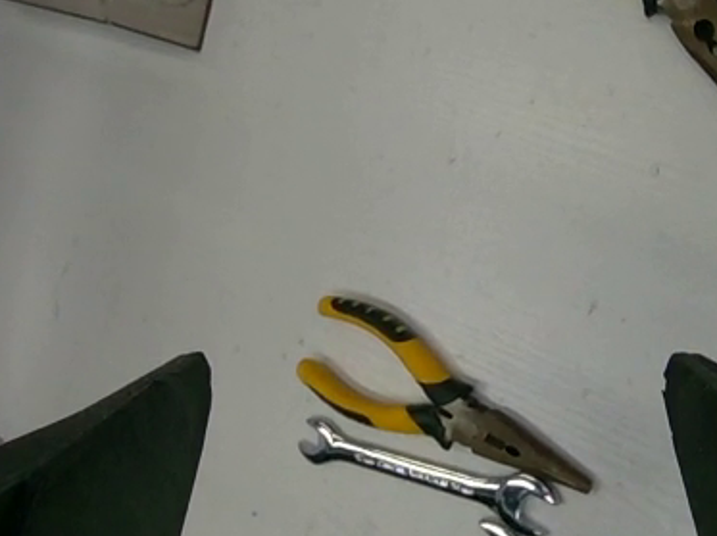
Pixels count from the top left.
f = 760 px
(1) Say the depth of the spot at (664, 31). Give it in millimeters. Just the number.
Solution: 307
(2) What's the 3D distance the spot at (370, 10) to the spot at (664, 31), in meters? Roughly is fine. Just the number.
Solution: 0.16
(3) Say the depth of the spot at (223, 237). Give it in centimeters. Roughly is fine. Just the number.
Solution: 46
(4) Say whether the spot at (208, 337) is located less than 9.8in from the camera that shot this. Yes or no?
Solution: no
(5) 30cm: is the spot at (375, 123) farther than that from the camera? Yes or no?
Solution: yes
